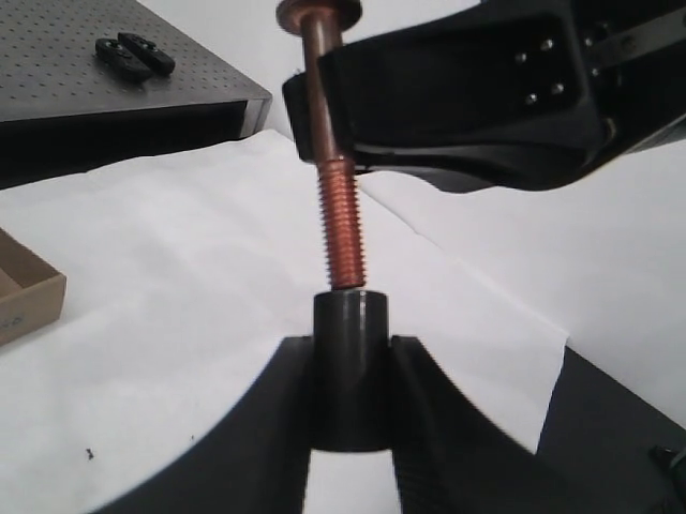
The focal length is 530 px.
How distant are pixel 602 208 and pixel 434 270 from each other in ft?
0.754

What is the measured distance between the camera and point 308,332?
547 mm

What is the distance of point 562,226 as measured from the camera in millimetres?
712

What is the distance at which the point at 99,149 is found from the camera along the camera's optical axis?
0.665 meters

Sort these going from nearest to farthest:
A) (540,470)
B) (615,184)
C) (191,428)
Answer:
(540,470)
(191,428)
(615,184)

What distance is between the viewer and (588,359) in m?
0.741

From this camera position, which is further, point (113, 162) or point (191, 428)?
point (113, 162)

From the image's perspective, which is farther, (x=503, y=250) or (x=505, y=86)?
(x=503, y=250)

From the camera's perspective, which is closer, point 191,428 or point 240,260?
point 191,428

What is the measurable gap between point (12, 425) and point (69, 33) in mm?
598

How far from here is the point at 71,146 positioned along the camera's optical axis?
0.630m

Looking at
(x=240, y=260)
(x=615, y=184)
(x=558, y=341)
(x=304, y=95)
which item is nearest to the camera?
(x=304, y=95)

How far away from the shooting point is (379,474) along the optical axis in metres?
0.447

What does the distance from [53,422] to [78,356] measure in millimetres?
61

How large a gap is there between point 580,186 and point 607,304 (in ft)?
0.534

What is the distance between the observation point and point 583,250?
0.704 meters

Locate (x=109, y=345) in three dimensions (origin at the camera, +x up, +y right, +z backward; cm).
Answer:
(-9.3, -19.4, -44.3)

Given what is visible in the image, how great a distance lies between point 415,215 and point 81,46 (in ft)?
1.761

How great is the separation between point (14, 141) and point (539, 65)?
1.959 ft

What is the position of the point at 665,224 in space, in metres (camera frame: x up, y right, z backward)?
(0.012, 0.389, -0.648)

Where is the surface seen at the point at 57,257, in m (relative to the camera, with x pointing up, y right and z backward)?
(-0.022, -0.266, -0.496)

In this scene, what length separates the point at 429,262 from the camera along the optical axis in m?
0.767

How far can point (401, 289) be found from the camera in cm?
68.0
